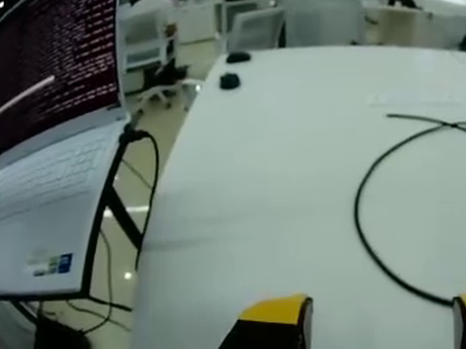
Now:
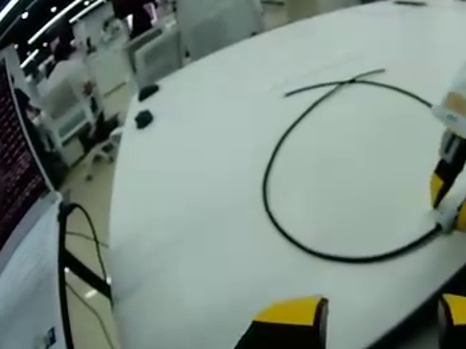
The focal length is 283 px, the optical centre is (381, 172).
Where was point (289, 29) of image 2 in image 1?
[394, 52]
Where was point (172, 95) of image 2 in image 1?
[265, 69]
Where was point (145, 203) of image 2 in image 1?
[214, 163]
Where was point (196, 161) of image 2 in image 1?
[282, 145]
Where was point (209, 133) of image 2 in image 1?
[302, 123]
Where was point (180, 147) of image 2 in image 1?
[266, 123]
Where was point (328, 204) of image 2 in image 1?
[419, 237]
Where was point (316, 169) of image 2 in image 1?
[412, 199]
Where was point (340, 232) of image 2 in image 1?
[427, 268]
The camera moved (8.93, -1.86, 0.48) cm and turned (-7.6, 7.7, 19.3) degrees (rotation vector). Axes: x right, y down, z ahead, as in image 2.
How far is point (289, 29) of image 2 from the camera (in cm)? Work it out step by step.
In image 1: (394, 52)
Lens distortion: too large to triangulate
Depth ≈ 100.0 cm
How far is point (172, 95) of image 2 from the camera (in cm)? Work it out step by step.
In image 1: (265, 69)
Lens distortion: too large to triangulate
Depth ≈ 68.5 cm
